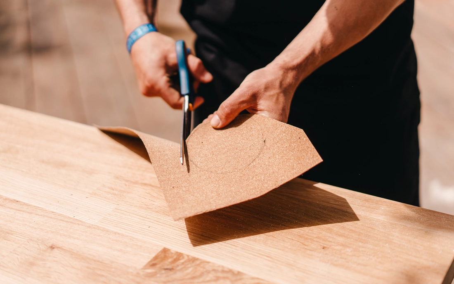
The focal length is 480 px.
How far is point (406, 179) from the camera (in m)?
0.831
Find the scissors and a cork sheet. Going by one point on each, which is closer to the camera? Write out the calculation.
Scissors: at (185, 93), depth ≈ 79.1 cm
Cork sheet: at (227, 162), depth ≈ 58.9 cm
Depths: 58.9 < 79.1
Closer: cork sheet
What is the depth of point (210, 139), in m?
0.629
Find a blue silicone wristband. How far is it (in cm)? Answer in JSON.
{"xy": [139, 34], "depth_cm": 84.4}
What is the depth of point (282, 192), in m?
0.614
